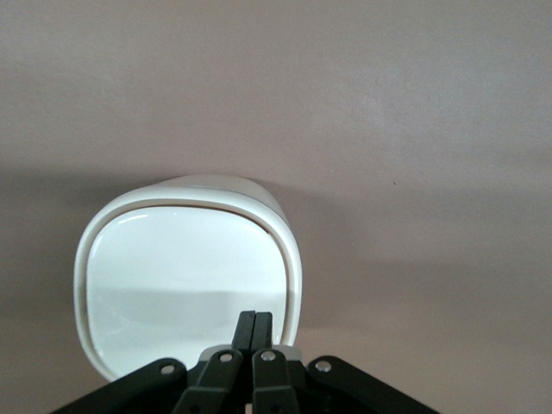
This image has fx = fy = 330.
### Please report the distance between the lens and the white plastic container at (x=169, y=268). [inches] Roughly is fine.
approximately 7 in

